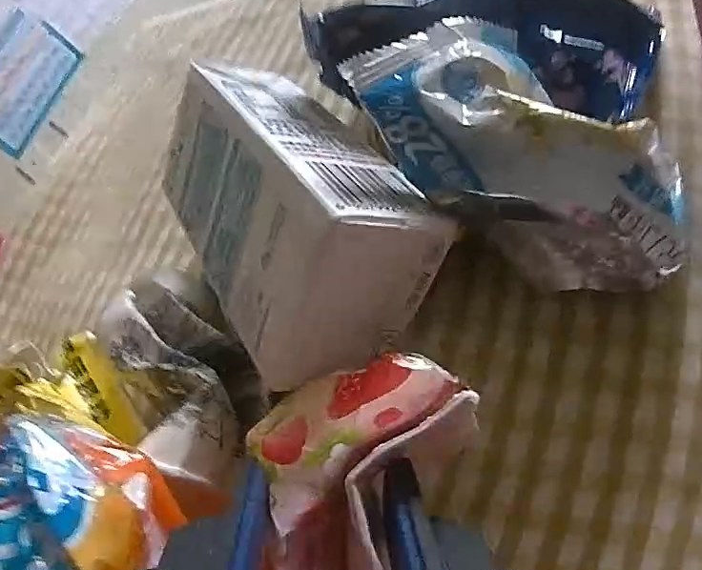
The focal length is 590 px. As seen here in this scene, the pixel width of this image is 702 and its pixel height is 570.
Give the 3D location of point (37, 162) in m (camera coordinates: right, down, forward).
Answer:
(-0.914, -0.379, 1.530)

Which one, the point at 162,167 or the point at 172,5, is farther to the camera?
the point at 172,5

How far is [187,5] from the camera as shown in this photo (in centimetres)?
188.3

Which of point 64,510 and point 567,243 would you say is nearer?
point 64,510

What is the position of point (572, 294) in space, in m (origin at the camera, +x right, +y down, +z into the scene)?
(0.062, 0.002, 0.155)

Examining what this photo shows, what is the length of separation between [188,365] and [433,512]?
79mm

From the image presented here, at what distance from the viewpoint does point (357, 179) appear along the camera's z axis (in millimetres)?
144

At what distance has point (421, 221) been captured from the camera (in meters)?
0.14

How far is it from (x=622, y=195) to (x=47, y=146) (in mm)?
1762

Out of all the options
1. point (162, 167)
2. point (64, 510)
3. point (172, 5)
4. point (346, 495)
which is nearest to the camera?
point (64, 510)

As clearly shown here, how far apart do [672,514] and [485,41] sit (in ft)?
0.44

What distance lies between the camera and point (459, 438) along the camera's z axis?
123 millimetres

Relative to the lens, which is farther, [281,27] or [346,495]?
[281,27]

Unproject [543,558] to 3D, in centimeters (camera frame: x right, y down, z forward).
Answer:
(4.8, 6.5, 12.6)

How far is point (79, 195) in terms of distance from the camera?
0.981 feet

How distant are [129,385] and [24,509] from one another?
0.08 meters

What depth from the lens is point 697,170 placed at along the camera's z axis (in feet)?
0.51

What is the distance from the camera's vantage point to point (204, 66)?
19.1 cm

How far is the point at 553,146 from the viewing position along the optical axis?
5.19 inches

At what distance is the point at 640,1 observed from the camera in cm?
19.3

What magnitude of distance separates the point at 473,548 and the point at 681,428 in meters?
0.07

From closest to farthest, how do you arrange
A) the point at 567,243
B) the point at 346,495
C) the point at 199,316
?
the point at 346,495
the point at 567,243
the point at 199,316

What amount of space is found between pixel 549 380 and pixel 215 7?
12.13 inches
